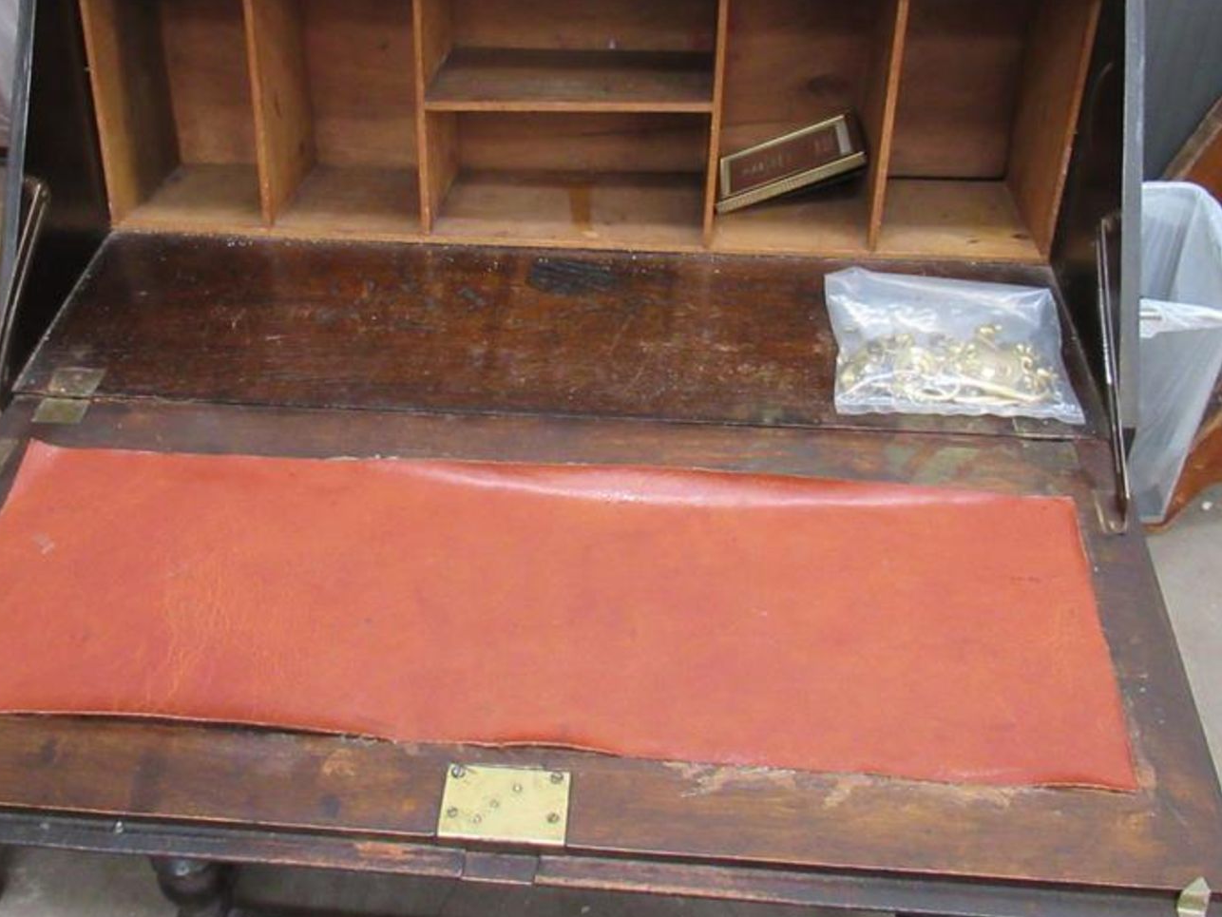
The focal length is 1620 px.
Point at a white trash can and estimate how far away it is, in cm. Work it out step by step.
Location: (1179, 329)
Edge pixels: (1155, 522), (1198, 186)
Size in the image = √((1198 − 1155)² + (522 − 186)²) = 339 px
Actual size ≈ 32.1 cm
Depth = focal length × actual size ÷ size in the image = 1620 × 32.1 ÷ 339 = 153.4 cm
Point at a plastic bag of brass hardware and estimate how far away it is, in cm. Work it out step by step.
Location: (946, 347)
Edge pixels: (831, 327), (1063, 369)
Size in the image = √((1063 − 831)² + (369 − 327)²) = 236 px
Actual size ≈ 15.4 cm
Depth = focal length × actual size ÷ size in the image = 1620 × 15.4 ÷ 236 = 105.7 cm
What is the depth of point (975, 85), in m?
1.202
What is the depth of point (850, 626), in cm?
89.8
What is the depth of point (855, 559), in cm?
93.1
